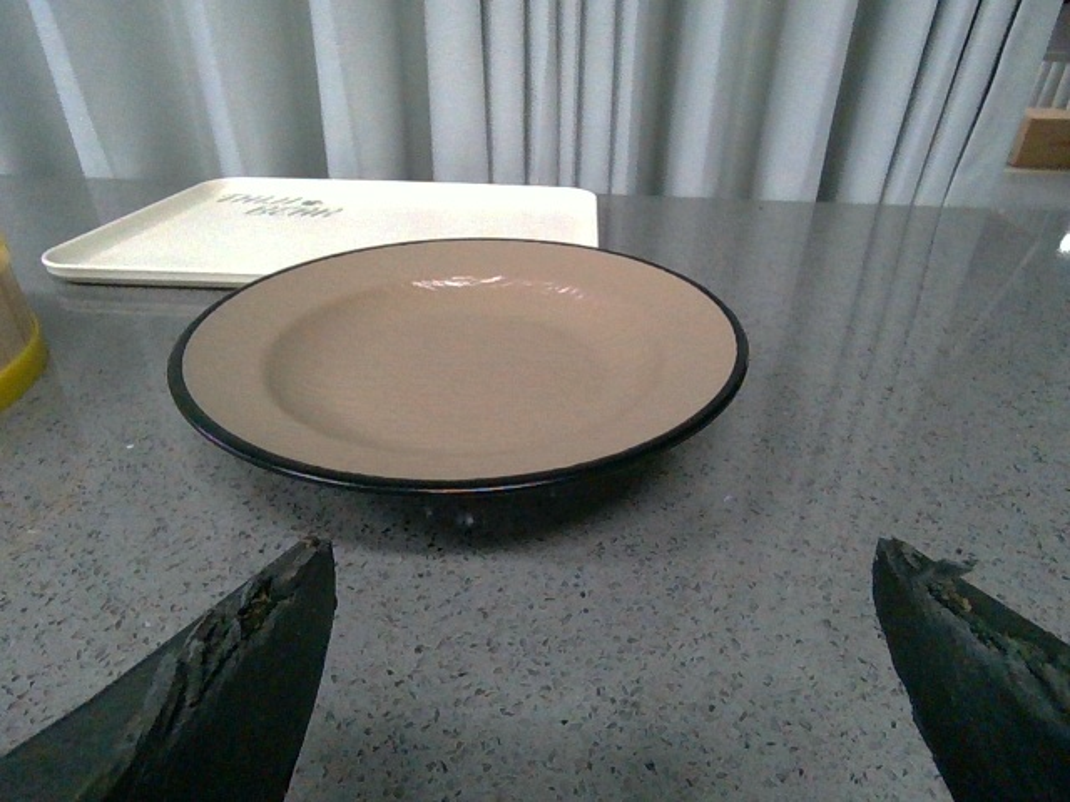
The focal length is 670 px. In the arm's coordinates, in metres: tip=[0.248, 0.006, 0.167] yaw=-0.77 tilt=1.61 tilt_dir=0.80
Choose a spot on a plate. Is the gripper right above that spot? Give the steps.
Plate: at (443, 366)
Where the gripper would land: below the image
Error right in the image ≈ -0.051 m
Error up in the image ≈ 0.204 m
Image right, in the arm's axes = (cos(yaw), sin(yaw)) = (cos(-0.77), sin(-0.77)) = (0.718, -0.696)
Image up, in the arm's axes = (-sin(yaw), cos(yaw)) = (0.696, 0.718)
Move = error right * image right + error up * image up = -0.051 * (0.718, -0.696) + 0.204 * (0.696, 0.718) = (0.105, 0.182) m
New position = tip + move = (0.248, 0.006) + (0.105, 0.182) = (0.353, 0.188) m
Distance to move = sqrt(0.105^2 + 0.182^2) = 0.210 m
Lined up (within 0.02 m)? 0.210 >= 0.02, so no
